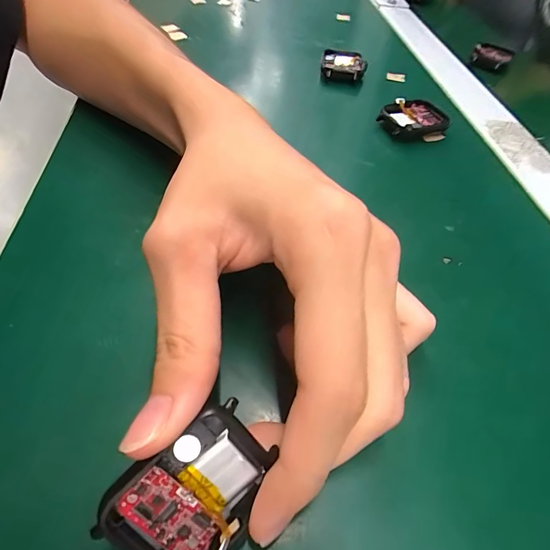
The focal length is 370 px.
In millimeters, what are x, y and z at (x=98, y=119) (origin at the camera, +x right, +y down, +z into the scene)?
(-123, -109, 256)

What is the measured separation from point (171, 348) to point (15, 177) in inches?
67.63

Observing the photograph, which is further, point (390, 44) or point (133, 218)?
point (390, 44)

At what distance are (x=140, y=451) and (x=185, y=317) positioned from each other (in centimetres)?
3.7

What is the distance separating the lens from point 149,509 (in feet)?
0.332

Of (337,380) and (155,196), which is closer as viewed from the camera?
(337,380)

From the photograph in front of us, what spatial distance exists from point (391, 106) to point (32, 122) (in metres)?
1.758

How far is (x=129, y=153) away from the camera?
0.236 meters

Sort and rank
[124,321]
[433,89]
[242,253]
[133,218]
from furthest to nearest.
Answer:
[433,89]
[133,218]
[124,321]
[242,253]

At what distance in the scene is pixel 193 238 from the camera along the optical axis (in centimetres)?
11.8

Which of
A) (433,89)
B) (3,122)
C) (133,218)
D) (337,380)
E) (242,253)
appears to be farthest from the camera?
(3,122)

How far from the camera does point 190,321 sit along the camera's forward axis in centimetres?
11.0

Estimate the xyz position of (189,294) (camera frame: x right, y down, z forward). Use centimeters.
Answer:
(-2.6, 0.6, 11.3)

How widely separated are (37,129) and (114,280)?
5.781 feet

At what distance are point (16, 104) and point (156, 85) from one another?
1778mm

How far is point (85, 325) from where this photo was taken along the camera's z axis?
15.5cm

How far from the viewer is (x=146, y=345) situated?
15.2 centimetres

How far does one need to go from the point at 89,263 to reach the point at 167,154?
0.086 m

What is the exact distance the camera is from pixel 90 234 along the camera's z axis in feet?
0.607

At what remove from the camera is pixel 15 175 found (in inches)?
57.10

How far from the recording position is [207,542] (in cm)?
10.8

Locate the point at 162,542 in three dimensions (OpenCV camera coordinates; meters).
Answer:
(-0.031, 0.075, 0.103)
